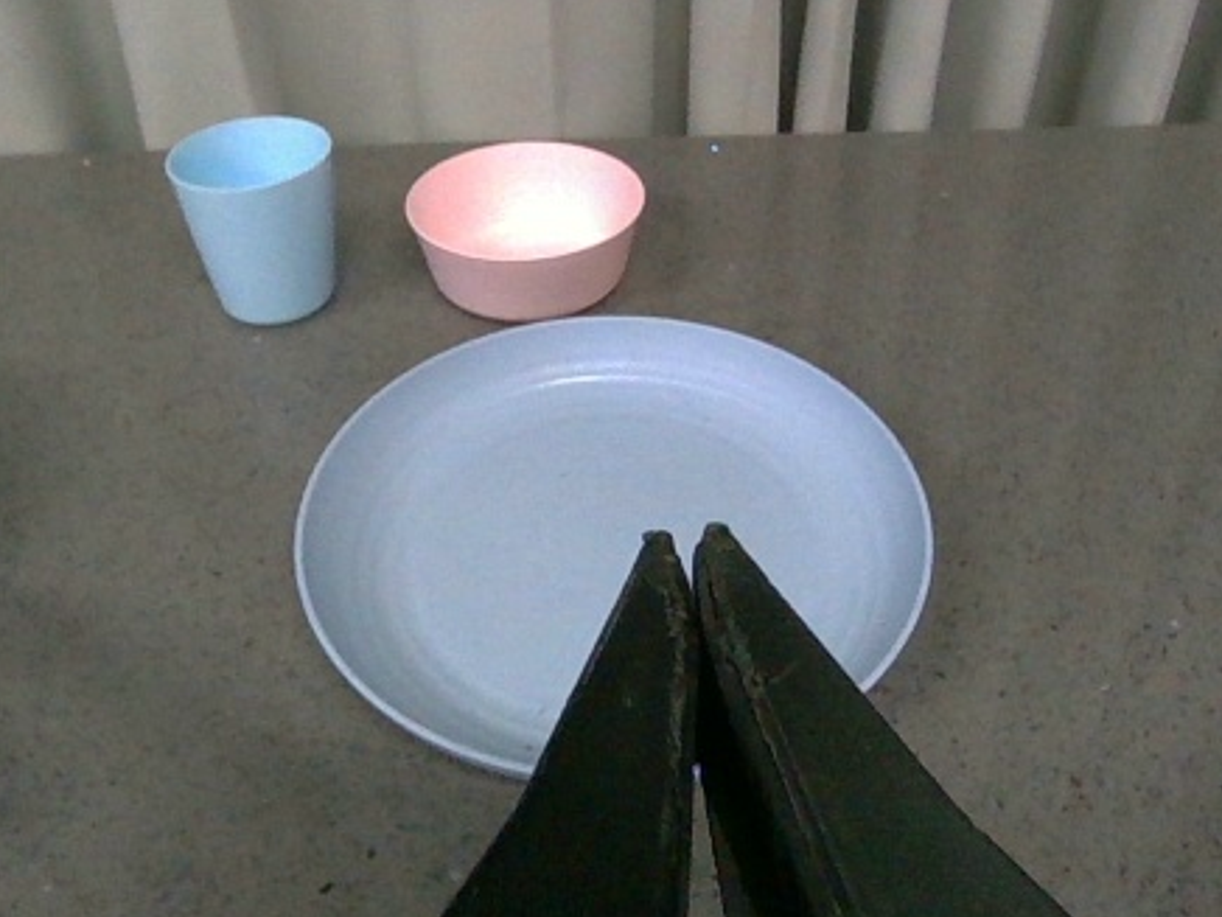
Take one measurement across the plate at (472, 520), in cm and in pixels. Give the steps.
Real span ≈ 22.3 cm
Edge pixels: (303, 608), (903, 453)
Span in the image = √((903 − 303)² + (608 − 453)²) = 620 px
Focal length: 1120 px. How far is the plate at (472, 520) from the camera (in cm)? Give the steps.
Depth = focal length × real span ÷ span in the image = 1120 × 22.3 ÷ 620 = 40.3 cm
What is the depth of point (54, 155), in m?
0.72
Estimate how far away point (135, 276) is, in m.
0.59
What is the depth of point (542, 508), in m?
0.43
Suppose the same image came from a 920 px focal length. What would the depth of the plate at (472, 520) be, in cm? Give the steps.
Depth = focal length × real span ÷ span in the image = 920 × 22.3 ÷ 620 = 33.1 cm
